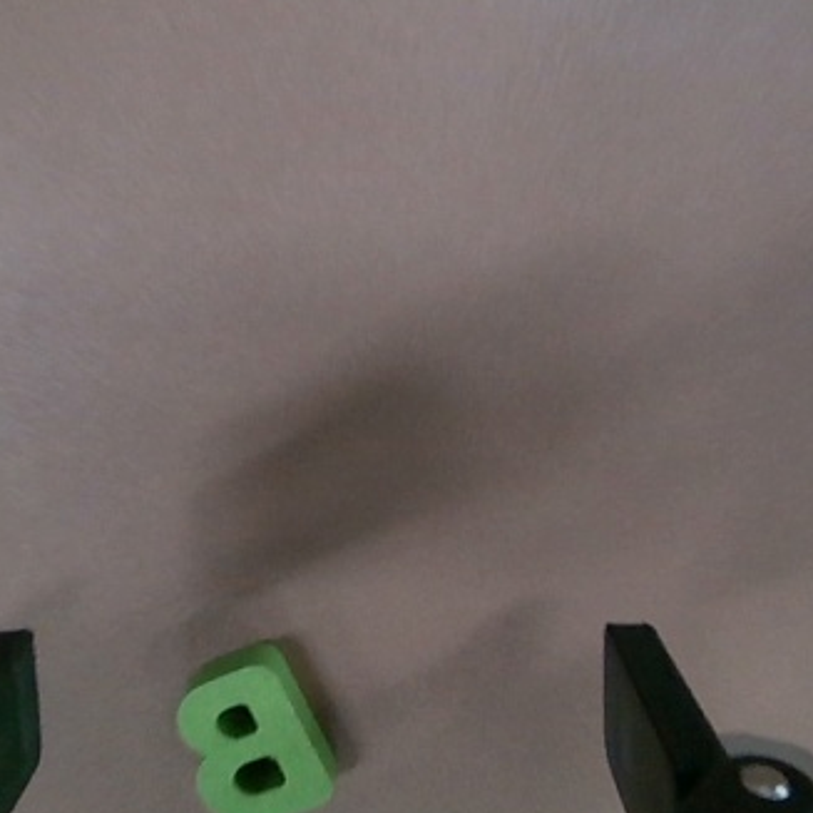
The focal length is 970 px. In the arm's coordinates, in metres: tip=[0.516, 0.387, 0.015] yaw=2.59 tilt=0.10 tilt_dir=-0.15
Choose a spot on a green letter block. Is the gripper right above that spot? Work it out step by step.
Green letter block: at (247, 719)
Spot straight below the gripper: (334, 594)
Error right in the image ≈ -0.017 m
Error up in the image ≈ -0.024 m
Image right, in the arm's axes = (cos(yaw), sin(yaw)) = (cos(2.59), sin(2.59)) = (-0.852, 0.524)
Image up, in the arm's axes = (-sin(yaw), cos(yaw)) = (-0.524, -0.852)
Move = error right × image right + error up × image up = -0.017 × (-0.852, 0.524) + (-0.024) × (-0.524, -0.852) = (0.027, 0.012) m
Target = tip + move = (0.516, 0.387) + (0.027, 0.012) = (0.543, 0.399) m
Length of the move = √(0.027² + 0.012²) = 0.030 m
Lined up (within 0.02 m)? 0.030 ≥ 0.02, so no
